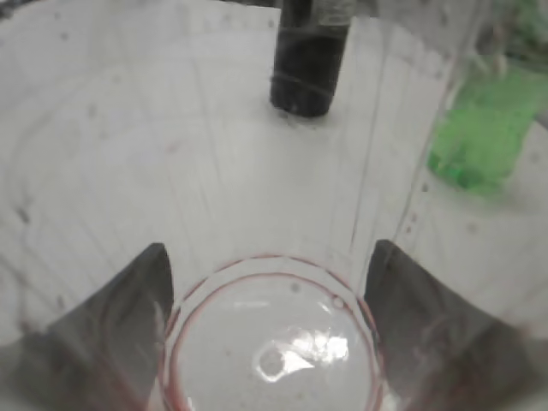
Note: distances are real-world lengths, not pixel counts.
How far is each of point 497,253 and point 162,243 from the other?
199 mm

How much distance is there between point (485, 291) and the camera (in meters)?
0.232

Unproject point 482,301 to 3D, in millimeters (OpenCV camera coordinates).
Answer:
(110, 60, 226)

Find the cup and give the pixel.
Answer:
[274,343]

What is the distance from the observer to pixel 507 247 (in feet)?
0.866

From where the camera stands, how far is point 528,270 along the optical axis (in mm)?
249

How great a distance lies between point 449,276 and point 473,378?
0.188 m

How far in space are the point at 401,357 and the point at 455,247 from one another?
0.590ft

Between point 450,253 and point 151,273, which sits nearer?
point 151,273

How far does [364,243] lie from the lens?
24.1cm

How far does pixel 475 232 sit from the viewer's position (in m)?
0.272

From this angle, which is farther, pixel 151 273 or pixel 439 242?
pixel 439 242

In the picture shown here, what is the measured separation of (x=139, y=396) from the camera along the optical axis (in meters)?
0.097

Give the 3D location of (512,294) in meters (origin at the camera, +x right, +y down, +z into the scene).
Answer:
(0.129, 0.057, 0.232)

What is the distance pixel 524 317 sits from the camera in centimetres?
22.0

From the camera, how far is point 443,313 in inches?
3.23

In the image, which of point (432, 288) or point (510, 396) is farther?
point (432, 288)
